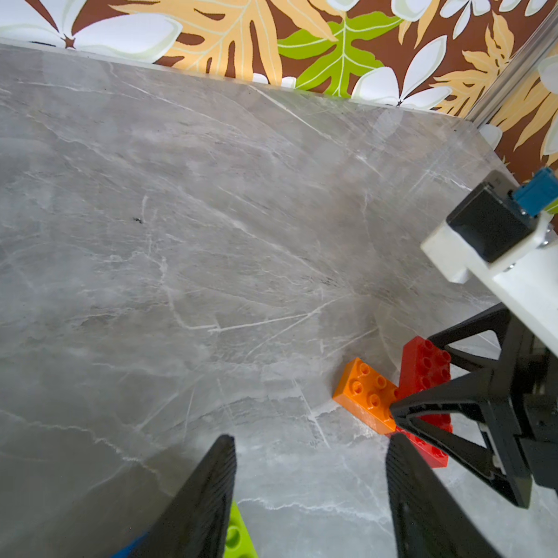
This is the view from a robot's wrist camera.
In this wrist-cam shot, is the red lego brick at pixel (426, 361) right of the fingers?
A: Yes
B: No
A
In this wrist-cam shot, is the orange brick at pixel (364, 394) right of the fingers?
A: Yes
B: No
A
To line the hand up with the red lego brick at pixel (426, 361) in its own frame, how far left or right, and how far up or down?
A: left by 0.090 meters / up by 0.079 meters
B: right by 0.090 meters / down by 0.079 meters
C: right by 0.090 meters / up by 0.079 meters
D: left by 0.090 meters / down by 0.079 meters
B
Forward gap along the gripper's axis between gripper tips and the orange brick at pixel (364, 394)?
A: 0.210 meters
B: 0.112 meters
B
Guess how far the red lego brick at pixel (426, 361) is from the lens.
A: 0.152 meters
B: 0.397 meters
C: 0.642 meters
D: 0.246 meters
D
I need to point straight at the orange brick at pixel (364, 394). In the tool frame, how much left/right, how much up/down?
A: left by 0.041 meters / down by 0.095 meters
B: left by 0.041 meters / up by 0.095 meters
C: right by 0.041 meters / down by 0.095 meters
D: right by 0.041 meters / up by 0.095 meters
C
